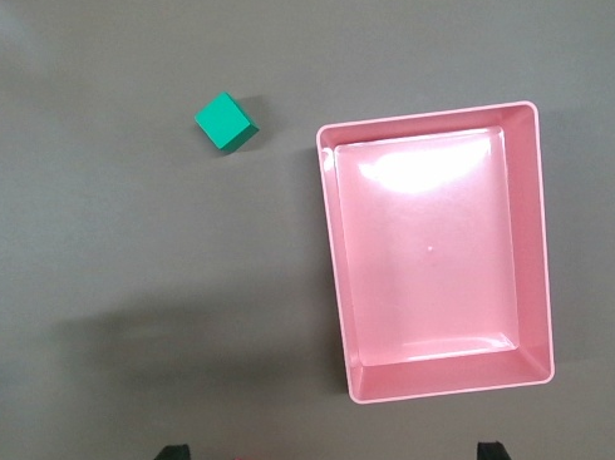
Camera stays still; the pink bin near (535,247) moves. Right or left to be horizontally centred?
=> left
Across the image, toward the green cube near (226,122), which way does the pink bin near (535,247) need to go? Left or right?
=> left
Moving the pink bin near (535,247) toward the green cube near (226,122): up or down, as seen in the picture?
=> up
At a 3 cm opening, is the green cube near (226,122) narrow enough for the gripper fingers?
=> nope
